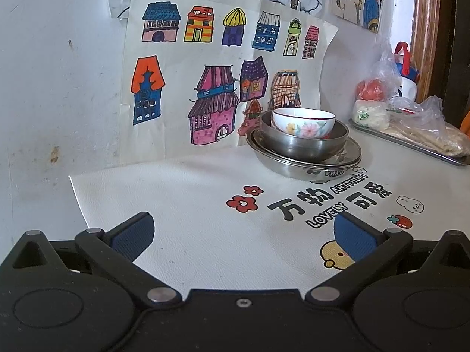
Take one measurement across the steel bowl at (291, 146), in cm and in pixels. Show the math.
Physical size: about 10.8 cm
Edges: (261, 132), (344, 144)
Apparent size = sqrt((344 - 261)^2 + (144 - 132)^2) = 84 px
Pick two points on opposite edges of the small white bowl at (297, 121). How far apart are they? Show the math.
Physical size: about 8.3 cm
Edges: (271, 119), (333, 126)
Apparent size = sqrt((333 - 271)^2 + (126 - 119)^2) = 62 px
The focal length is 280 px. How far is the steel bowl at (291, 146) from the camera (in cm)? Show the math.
Distance from the camera = focal length * physical size / apparent size = 280 * 10.8 / 84 = 36.0 cm
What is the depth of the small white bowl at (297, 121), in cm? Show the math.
Distance from the camera = focal length * physical size / apparent size = 280 * 8.3 / 62 = 37.5 cm
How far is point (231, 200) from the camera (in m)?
0.288
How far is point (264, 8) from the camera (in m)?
0.375
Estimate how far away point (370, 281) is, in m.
0.064
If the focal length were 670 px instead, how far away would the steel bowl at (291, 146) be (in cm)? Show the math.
Distance from the camera = focal length * physical size / apparent size = 670 * 10.8 / 84 = 86.1 cm
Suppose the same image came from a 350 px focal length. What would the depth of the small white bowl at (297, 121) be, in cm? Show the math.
Distance from the camera = focal length * physical size / apparent size = 350 * 8.3 / 62 = 46.9 cm
